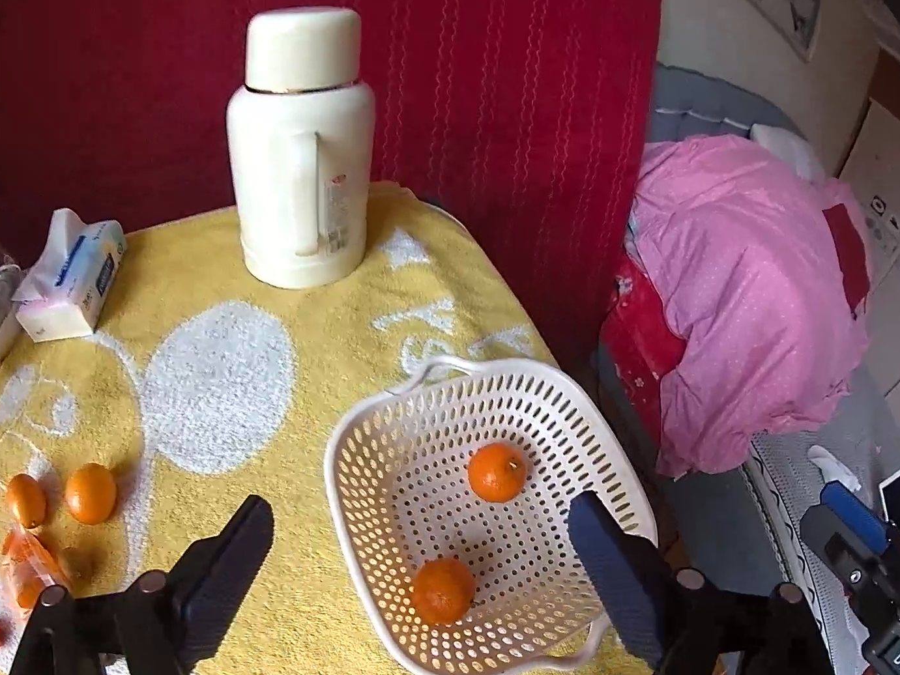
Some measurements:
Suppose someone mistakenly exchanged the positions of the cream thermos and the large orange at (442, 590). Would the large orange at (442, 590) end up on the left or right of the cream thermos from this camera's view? left
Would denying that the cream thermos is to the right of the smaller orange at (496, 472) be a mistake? no
